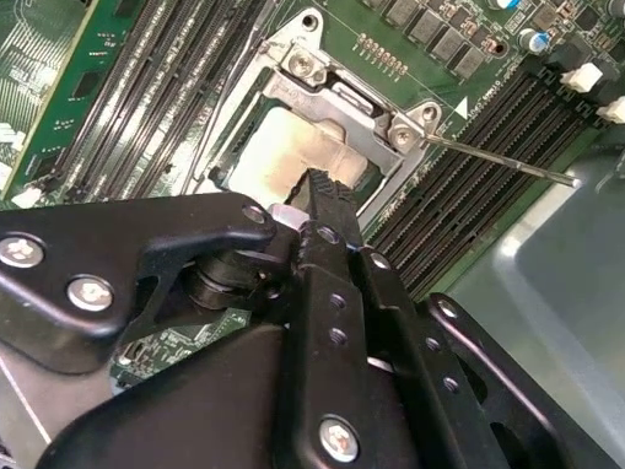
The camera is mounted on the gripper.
What depth does the camera see the cover located at (346, 123) at, in centimetres? Reply in plain English.
From the lens, the cover located at (346, 123) is about 17.8 centimeters away.
What depth does the camera see the surface at (362, 403) at, in centimetres? Reply in plain English.
Measured from the camera, the surface at (362, 403) is 7.1 centimeters away.
Find the depth of the surface at (615, 372). Measure in centimetres. Reply in plain English.
In this image, the depth of the surface at (615, 372) is roughly 14.9 centimeters.
Could you estimate how far the surface at (587, 361) is from the camera, in centimetres? Reply in plain English.
Measured from the camera, the surface at (587, 361) is 15.8 centimeters away.
Give me the depth of the thin locking lever located at (512, 162). Measure in centimetres. Reply in plain English.
Measured from the camera, the thin locking lever located at (512, 162) is 19.3 centimeters away.
